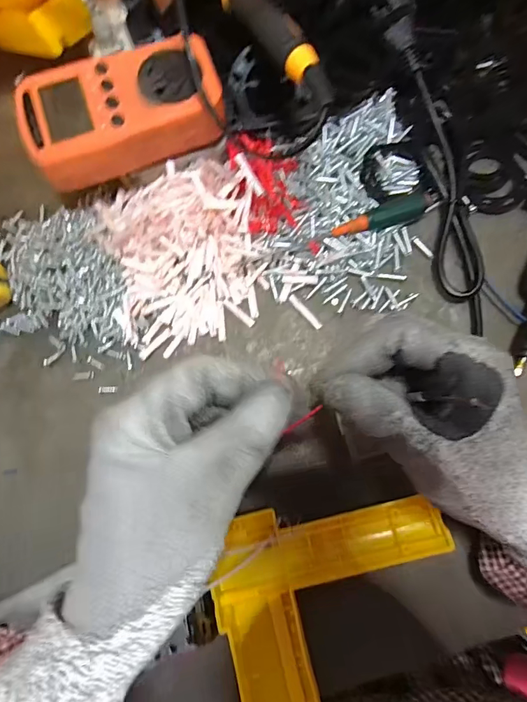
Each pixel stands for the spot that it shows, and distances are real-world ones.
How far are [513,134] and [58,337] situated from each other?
0.38m

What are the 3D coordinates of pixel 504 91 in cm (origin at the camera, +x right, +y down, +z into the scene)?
(19.2, -20.6, 33.8)

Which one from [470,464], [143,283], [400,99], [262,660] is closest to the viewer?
[470,464]

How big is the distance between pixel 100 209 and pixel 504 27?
359 millimetres

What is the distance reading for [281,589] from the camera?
249 mm

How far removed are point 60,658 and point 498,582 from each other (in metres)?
0.23

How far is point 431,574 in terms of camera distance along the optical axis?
26.2cm

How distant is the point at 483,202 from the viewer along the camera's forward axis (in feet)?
1.04

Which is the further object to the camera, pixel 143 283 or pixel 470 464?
pixel 143 283

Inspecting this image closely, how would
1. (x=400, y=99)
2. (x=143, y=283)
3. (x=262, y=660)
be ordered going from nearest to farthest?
1. (x=262, y=660)
2. (x=143, y=283)
3. (x=400, y=99)

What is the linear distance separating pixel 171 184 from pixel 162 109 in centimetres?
4.7

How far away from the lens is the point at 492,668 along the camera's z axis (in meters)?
0.36

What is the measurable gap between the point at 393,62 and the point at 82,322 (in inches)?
11.93

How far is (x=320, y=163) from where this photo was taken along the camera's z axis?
31.9 centimetres

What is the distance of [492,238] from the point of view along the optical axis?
311mm

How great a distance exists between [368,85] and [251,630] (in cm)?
38.9

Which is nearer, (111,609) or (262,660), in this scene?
(111,609)

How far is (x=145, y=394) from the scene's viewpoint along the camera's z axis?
165 millimetres

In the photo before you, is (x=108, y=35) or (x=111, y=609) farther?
(x=108, y=35)

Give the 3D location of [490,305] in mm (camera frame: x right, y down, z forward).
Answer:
(162, -32, 297)

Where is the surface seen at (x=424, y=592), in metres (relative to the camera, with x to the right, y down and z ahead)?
(0.103, 0.155, 0.259)

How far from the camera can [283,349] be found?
11.69 inches

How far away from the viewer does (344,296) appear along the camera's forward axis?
303mm
